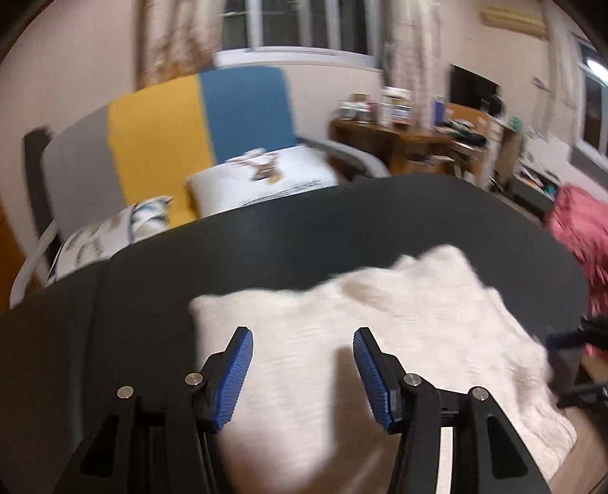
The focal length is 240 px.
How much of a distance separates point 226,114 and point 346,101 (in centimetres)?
82.4

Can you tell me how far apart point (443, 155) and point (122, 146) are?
1.69m

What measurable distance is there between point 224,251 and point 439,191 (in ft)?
1.59

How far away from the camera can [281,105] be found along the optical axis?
3.062 ft

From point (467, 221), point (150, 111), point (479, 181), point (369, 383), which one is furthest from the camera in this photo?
point (479, 181)

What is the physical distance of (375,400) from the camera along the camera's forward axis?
70 mm

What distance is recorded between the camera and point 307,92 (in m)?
1.19

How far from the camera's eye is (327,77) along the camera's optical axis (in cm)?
119.1

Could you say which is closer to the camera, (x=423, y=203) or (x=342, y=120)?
(x=423, y=203)

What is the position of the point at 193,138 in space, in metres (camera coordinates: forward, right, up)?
(0.811, -0.423, 0.429)

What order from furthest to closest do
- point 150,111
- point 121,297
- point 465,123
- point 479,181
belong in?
point 479,181 > point 465,123 > point 150,111 > point 121,297

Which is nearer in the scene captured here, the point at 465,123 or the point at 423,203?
the point at 423,203

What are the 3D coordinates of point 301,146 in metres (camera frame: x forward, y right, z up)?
(0.969, -0.012, 0.426)

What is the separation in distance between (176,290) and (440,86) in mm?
2402

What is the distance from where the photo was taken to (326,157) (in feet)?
3.00

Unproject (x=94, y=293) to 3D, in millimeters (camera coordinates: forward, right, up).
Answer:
(275, -335, -65)

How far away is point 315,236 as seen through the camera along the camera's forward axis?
36.1 cm

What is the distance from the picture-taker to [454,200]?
0.47m

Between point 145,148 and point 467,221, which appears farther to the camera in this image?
point 145,148

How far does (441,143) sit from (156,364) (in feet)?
5.47

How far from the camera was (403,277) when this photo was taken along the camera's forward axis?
0.19 metres

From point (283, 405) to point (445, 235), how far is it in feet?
1.20

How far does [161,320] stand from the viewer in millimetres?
239
